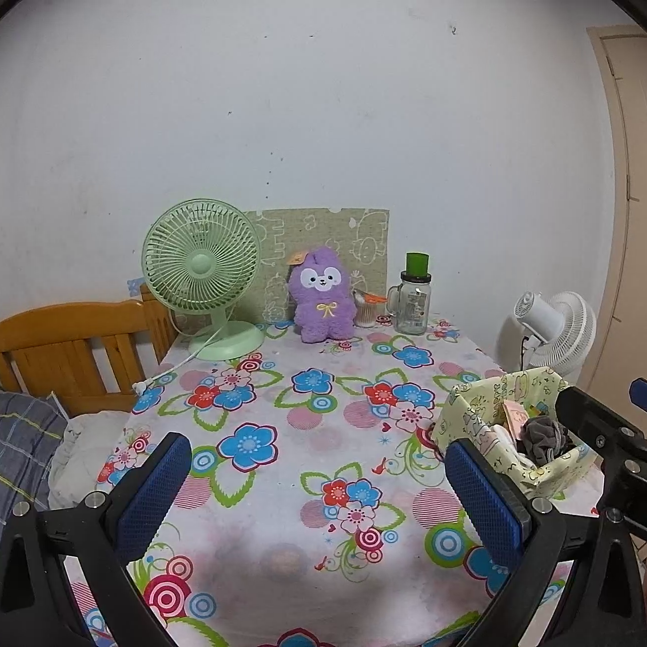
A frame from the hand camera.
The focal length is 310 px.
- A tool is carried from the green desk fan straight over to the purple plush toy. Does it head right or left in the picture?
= right
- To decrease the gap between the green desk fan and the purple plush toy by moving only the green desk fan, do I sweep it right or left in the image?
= right
